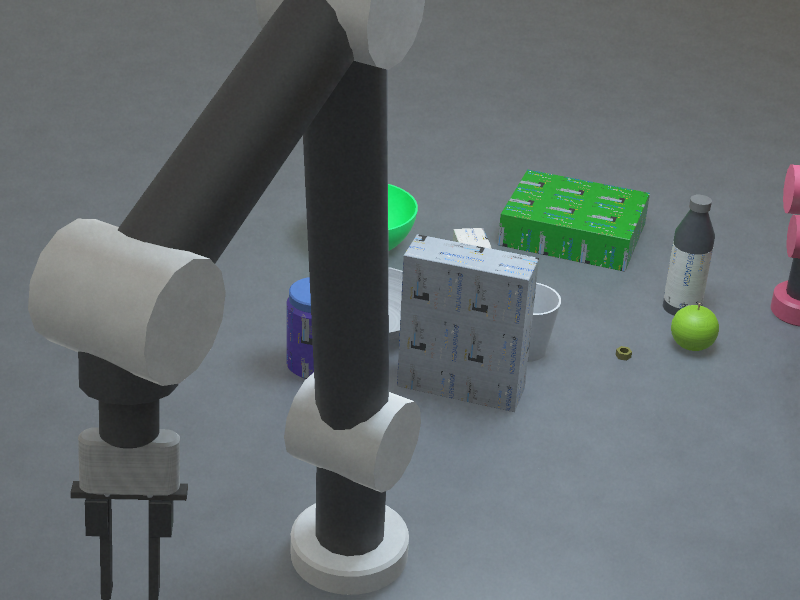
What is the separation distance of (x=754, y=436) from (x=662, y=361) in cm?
18.8

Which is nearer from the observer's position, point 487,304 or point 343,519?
point 343,519

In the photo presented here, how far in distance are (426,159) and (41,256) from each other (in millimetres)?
1447

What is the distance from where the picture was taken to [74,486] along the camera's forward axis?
1157 mm

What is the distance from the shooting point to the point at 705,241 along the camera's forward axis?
2002mm

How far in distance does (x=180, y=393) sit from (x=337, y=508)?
1.346ft

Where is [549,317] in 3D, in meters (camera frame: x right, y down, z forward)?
(0.202, 0.024, 1.913)

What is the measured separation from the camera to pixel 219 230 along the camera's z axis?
1100mm

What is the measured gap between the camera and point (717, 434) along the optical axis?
1.835m

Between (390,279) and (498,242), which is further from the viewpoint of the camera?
(498,242)

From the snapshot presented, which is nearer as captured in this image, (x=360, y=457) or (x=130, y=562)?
(x=360, y=457)

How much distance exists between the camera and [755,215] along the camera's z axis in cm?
234.1

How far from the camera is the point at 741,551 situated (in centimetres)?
164.9

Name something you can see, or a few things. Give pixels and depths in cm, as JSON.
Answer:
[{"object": "box", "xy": [466, 321], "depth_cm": 180.6}]

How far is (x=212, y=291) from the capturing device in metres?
1.089

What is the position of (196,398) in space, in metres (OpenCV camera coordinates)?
(-0.266, 0.129, 1.853)

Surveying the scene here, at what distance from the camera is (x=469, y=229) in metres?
2.176

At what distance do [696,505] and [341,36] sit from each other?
82.4 cm
